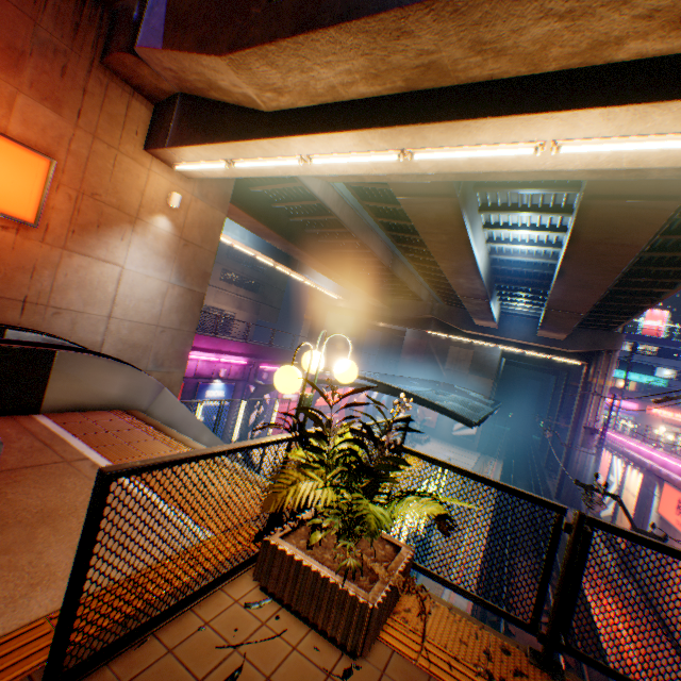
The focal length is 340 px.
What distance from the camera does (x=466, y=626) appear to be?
303 cm

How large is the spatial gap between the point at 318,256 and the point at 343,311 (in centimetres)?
1869

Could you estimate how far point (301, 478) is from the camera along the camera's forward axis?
274 cm

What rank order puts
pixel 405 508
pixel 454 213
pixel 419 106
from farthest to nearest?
pixel 454 213 → pixel 419 106 → pixel 405 508

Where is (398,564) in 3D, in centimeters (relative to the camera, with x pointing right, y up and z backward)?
(50, -192, -292)

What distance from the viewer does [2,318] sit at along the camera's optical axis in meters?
7.93

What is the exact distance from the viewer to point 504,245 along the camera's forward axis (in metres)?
16.6

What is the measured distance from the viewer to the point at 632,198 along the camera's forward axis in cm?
870

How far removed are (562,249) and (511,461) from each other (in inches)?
1622

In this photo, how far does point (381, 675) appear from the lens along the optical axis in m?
2.37

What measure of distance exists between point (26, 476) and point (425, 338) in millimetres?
45376

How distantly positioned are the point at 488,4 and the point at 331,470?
19.4ft

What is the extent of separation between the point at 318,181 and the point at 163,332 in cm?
1064

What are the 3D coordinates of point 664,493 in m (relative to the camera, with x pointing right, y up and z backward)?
(16.12, -7.60, -16.94)

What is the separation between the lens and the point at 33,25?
290 inches

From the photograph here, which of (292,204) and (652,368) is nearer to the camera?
(292,204)

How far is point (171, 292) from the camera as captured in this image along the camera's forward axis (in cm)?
1142

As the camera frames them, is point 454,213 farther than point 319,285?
No

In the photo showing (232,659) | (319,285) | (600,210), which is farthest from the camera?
(319,285)

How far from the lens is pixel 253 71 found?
650 cm

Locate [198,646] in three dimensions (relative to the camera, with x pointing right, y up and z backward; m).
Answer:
(-0.94, -2.02, -2.24)

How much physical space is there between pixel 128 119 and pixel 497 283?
2151 cm

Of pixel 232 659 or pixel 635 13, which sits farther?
pixel 635 13
